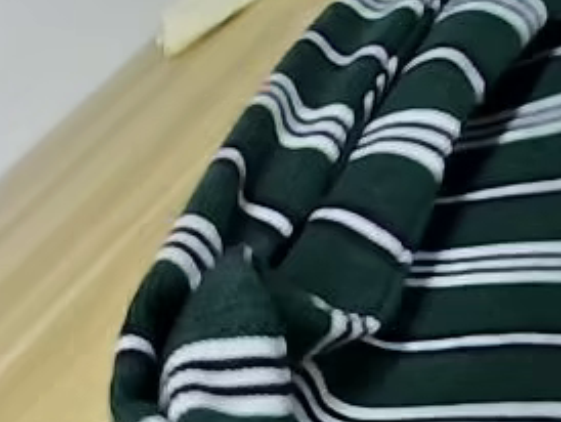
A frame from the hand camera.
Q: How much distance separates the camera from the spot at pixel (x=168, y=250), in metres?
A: around 0.114 m
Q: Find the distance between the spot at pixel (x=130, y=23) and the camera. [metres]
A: around 0.731 m
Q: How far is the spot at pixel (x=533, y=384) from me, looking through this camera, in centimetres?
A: around 8.9 cm
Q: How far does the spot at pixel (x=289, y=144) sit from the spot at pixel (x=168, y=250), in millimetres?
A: around 40 mm
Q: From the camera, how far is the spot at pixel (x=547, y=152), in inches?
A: around 5.1 in
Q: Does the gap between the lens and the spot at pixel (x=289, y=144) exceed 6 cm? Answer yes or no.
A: yes
